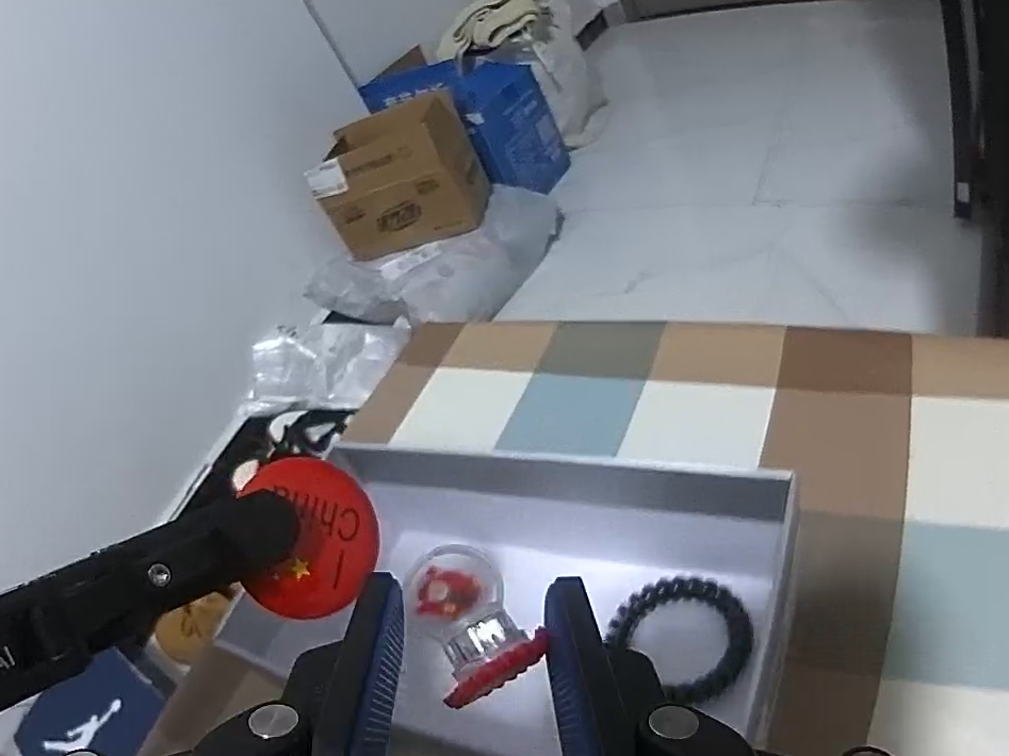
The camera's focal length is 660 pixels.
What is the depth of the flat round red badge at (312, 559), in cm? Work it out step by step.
Real span: about 4.3 cm
Edge pixels: (306, 456), (316, 618)
Span in pixels = sqrt((316 - 306)^2 + (618 - 456)^2) = 162 px
Distance = focal length * real span / span in pixels = 660 * 4.3 / 162 = 17.5 cm
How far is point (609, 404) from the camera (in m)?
0.308
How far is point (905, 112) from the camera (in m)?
1.076
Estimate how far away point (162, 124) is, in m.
0.918
